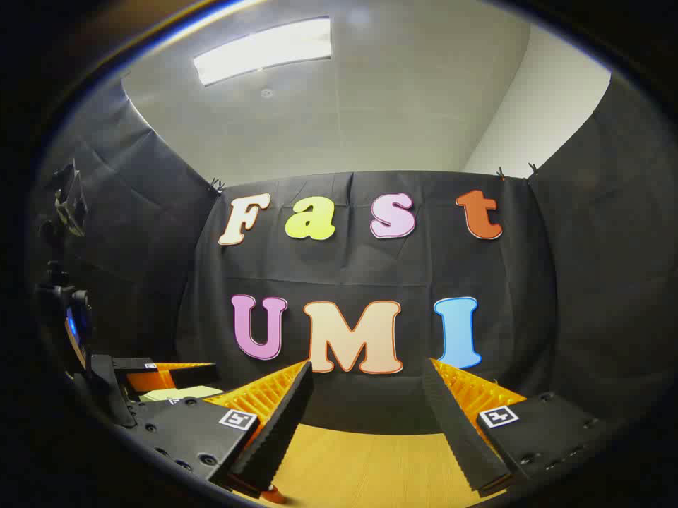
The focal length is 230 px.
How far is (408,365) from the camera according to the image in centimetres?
64.2

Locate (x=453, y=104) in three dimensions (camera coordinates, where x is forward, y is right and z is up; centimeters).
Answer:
(153.8, 104.0, 169.2)

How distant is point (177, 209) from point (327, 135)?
6.192ft

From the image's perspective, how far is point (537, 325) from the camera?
54.2 centimetres

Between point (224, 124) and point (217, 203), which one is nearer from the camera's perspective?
point (217, 203)

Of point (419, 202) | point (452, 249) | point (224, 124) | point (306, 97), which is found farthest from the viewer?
point (224, 124)

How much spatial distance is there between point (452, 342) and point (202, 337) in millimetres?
1041

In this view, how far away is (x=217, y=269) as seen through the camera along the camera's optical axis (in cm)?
96.8

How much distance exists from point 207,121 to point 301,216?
2.298 meters

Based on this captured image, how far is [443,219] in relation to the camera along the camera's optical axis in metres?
0.849

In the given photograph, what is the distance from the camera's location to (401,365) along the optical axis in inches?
25.54

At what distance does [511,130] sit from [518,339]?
1871 millimetres

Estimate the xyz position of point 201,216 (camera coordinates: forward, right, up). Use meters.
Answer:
(1.095, -0.784, 0.238)

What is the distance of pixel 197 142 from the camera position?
2.167 m

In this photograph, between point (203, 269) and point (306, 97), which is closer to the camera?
point (203, 269)

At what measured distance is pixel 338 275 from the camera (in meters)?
0.845

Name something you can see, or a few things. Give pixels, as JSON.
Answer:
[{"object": "stand", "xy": [68, 204]}]

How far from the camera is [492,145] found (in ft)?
5.199
